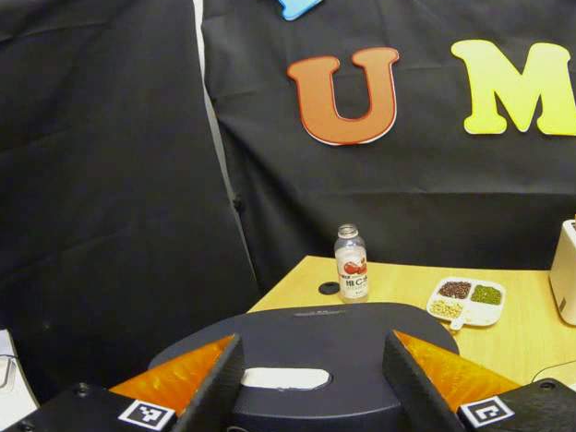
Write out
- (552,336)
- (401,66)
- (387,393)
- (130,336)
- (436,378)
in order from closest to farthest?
(436,378)
(387,393)
(552,336)
(401,66)
(130,336)

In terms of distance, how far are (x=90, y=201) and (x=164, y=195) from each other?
0.752ft

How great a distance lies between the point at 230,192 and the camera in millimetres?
945

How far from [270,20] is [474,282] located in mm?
977

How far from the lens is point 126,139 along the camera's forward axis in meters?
0.709

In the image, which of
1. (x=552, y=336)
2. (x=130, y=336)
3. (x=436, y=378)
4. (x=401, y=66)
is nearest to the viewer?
(x=436, y=378)

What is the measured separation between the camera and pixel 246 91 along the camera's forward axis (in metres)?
0.799

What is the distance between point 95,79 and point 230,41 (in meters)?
0.447

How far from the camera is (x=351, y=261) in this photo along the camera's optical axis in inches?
20.69

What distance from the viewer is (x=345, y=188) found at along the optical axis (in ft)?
2.414

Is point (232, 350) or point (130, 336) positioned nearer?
point (232, 350)

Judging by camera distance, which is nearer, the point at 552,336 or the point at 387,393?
the point at 387,393

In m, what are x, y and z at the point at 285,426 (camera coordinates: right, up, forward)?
(-0.004, -0.105, 0.099)

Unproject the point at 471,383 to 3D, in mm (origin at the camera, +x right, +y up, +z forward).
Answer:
(67, -73, 78)

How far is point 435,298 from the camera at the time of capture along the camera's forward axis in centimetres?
49.7

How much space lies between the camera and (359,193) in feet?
2.370

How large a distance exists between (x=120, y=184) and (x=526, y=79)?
1.085 meters

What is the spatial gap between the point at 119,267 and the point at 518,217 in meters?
1.062

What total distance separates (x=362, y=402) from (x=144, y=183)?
81.8 cm

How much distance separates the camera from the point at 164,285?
2.735ft

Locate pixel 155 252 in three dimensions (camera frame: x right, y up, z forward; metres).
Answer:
(-0.396, -0.121, 0.807)

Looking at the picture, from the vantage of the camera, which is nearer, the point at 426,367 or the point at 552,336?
the point at 426,367

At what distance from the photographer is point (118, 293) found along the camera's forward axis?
28.96 inches
